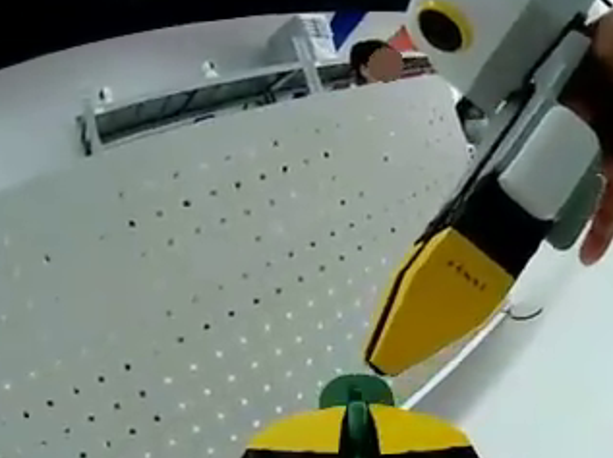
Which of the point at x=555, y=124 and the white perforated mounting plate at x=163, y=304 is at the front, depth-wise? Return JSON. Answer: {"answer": "point at x=555, y=124"}
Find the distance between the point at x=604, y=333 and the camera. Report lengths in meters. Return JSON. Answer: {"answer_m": 0.384}
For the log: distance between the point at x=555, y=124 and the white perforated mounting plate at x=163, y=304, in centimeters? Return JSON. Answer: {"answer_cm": 30.3}
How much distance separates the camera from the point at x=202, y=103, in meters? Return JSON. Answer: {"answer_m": 2.648}
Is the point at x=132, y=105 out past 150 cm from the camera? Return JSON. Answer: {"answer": true}
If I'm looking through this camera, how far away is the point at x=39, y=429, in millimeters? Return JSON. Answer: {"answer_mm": 248}
